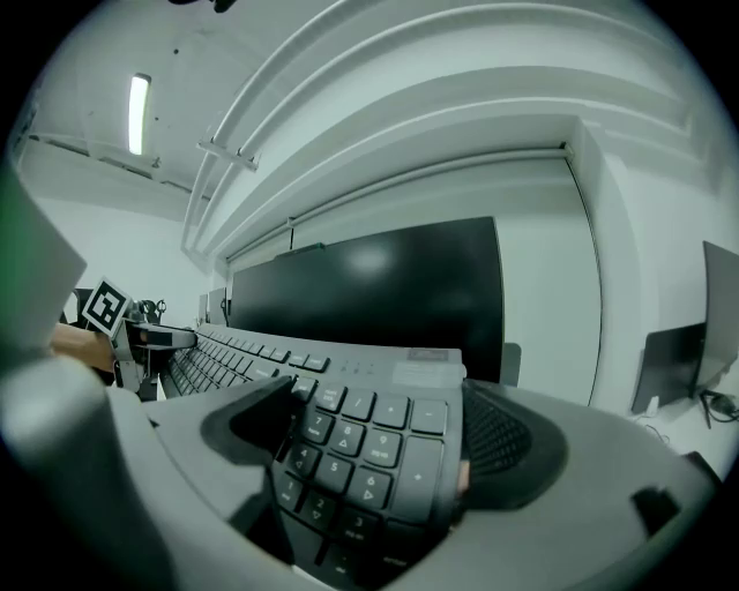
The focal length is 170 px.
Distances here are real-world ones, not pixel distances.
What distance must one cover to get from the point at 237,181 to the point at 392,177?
1.447 m

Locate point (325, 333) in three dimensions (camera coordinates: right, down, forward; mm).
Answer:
(-61, 51, 216)

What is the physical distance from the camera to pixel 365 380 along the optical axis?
0.090 m

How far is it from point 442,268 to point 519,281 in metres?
0.633

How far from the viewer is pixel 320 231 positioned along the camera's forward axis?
111.8cm

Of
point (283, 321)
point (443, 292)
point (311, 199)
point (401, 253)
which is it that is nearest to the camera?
point (443, 292)

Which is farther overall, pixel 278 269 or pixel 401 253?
pixel 278 269

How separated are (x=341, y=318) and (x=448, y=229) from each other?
0.154m

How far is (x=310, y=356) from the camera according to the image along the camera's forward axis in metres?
0.106

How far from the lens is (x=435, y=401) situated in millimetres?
72

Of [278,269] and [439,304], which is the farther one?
[278,269]

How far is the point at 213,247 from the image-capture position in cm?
214.9

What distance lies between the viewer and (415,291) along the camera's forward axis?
0.169m

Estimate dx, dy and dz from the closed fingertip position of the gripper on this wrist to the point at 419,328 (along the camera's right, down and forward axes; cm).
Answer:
(5.2, -1.9, 5.7)

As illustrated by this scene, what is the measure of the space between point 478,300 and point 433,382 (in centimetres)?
9.5

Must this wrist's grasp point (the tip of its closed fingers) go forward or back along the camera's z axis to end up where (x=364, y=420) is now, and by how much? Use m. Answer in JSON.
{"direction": "back", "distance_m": 0.036}

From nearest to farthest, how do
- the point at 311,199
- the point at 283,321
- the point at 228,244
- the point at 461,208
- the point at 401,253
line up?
the point at 401,253
the point at 283,321
the point at 461,208
the point at 311,199
the point at 228,244

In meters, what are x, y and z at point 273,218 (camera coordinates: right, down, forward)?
(-0.812, -0.612, 1.251)

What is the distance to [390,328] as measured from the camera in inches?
6.95

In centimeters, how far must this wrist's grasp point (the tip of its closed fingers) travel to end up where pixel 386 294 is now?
9.5

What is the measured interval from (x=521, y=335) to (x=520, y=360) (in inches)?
11.31

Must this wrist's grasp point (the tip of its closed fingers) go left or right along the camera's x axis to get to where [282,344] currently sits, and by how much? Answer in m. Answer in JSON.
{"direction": "left", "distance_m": 0.059}

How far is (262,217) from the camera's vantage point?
121.1 centimetres

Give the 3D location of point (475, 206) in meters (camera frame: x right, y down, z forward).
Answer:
(0.444, -0.380, 0.647)

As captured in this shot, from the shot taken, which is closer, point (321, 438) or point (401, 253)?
point (321, 438)

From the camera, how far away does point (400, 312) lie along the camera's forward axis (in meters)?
0.174

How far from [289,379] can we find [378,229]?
89.5cm
